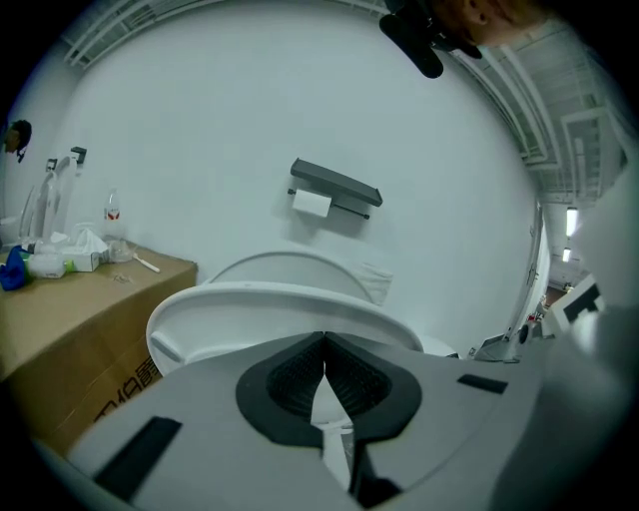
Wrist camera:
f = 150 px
Query: Please estimate how far the grey holder at pixel (335, 186) lies from the paper roll at pixel (311, 202).
Result: 8.3 cm
Query: The point at (273, 234) vs the grey holder at pixel (335, 186): is the first one nearer the camera?
Result: no
Query: Please compute the straight-line distance between the point at (432, 270) and the point at (201, 211).
Result: 97.3 cm
